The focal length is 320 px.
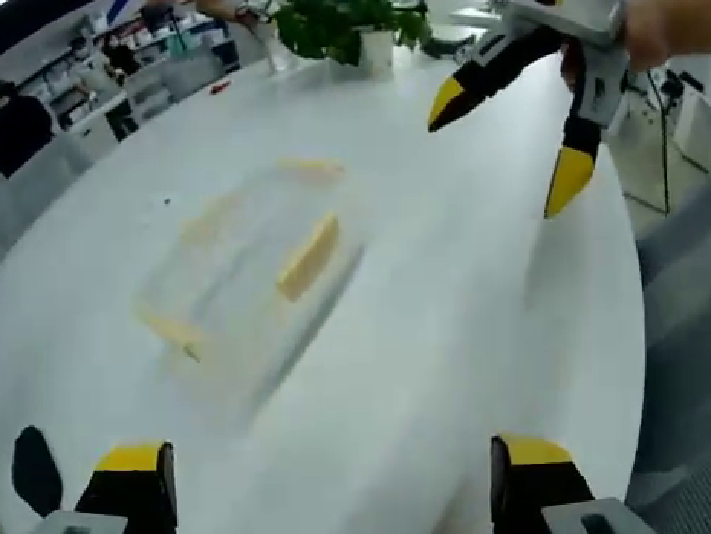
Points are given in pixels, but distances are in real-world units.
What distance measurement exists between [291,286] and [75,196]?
2.485ft

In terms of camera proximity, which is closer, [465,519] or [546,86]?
[465,519]

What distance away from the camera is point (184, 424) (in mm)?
195

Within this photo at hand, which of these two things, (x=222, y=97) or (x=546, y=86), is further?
(x=222, y=97)

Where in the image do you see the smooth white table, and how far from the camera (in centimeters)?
[447, 323], 23.1 centimeters

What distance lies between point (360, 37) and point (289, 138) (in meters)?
0.353

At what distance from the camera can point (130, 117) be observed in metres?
2.104

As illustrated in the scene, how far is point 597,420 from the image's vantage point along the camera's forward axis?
0.161 m

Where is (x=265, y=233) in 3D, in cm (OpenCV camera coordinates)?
(-9.2, -3.5, 32.4)

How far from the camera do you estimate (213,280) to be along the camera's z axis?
288 millimetres

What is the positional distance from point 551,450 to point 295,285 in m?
0.158

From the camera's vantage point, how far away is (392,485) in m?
0.160

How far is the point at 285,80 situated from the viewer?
2.491 ft

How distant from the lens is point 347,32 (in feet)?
1.925

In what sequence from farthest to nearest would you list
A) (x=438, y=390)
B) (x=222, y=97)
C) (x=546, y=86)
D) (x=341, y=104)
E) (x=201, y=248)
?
(x=222, y=97), (x=546, y=86), (x=341, y=104), (x=201, y=248), (x=438, y=390)

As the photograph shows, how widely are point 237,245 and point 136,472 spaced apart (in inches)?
10.77

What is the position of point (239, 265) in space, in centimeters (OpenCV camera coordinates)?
(-11.1, -0.3, 29.8)

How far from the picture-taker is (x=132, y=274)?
315 millimetres
